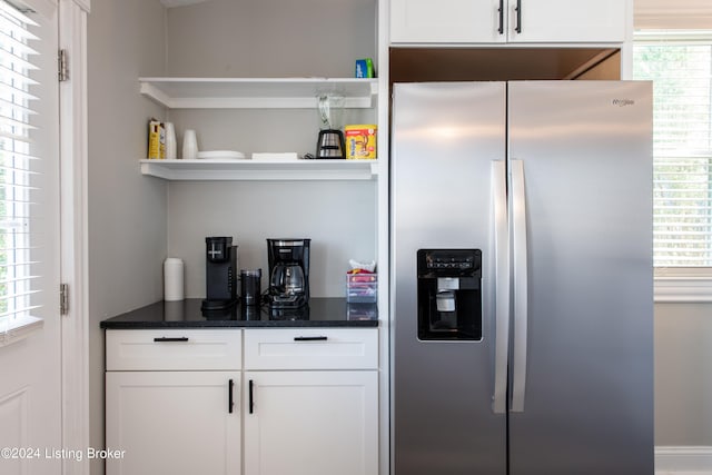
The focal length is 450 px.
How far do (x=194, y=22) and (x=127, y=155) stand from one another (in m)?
0.89

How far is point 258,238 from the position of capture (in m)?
2.36

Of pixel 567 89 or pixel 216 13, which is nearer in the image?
pixel 567 89

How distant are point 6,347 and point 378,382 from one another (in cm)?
124

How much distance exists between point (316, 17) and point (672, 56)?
1828 millimetres

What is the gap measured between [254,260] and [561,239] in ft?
4.88

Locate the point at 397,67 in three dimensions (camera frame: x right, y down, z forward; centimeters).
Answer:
(20, -80, 209)

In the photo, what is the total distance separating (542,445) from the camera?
1614mm

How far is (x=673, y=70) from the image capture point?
2260mm

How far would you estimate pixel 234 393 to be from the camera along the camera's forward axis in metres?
1.76

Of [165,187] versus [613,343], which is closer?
[613,343]

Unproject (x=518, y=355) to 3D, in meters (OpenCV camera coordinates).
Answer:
(0.57, 0.41, 1.56)

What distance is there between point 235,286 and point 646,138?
1.82m

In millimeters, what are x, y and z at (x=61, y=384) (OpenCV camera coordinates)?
(-1007, 503, 1528)

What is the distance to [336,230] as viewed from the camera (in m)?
2.35

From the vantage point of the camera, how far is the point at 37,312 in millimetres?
1415

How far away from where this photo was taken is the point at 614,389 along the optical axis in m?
1.61

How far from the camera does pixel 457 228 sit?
5.24ft

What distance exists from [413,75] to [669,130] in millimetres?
1336

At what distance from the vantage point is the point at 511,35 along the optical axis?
5.85 feet

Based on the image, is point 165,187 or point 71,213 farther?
point 165,187
